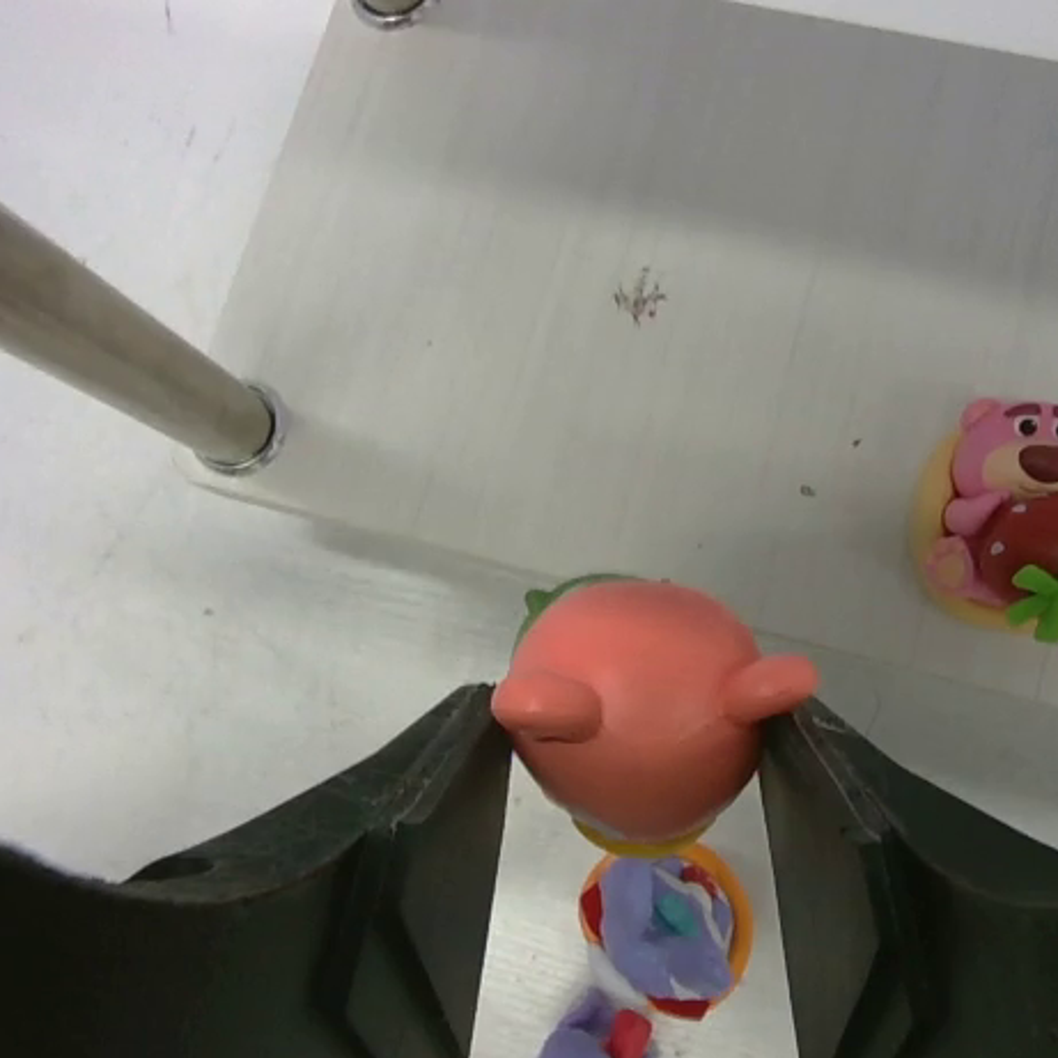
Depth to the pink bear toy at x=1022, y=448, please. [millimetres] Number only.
224
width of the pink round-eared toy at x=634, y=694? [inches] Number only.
1.5
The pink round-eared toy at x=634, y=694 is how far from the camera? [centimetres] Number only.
12.5
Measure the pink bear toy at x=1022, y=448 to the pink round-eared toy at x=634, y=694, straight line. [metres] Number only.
0.145
